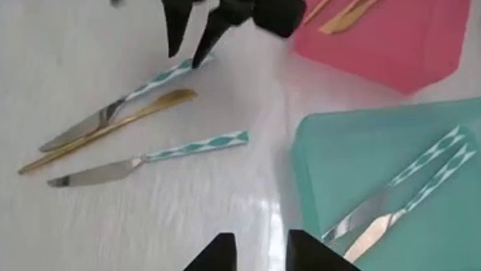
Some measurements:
(1) How far forward must the end effector still travel before its fingertips draw level with the teal-handled knife at column 113, row 171 (cm)? Just the number.
Solution: 35.6
(2) tool tip to the pale yellow-handled utensil at column 179, row 95, distance please
Measure in cm. Just the number.
Solution: 41.8
